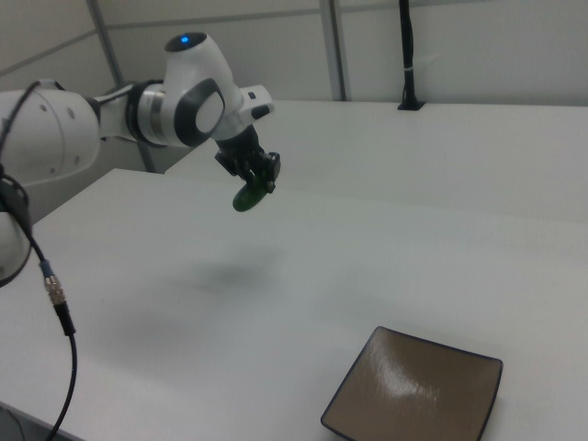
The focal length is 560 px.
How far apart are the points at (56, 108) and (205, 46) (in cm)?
29.2
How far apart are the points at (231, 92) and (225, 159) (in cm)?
18.7
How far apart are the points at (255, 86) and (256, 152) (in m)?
0.119
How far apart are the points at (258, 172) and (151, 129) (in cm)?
25.8
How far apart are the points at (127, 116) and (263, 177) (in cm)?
29.9
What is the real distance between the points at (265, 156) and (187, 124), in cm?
22.4
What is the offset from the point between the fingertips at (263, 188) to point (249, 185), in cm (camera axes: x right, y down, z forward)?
-2.7, -0.7, -1.0
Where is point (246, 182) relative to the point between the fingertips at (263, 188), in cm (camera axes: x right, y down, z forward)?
-3.2, -1.2, -1.5
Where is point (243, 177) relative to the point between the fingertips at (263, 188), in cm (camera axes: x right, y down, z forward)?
-3.9, -2.0, -2.6
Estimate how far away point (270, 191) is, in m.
1.112
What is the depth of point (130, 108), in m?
0.869
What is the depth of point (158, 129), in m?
0.854
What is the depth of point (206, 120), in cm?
86.0
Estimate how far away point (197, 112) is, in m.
0.839
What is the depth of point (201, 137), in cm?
86.6
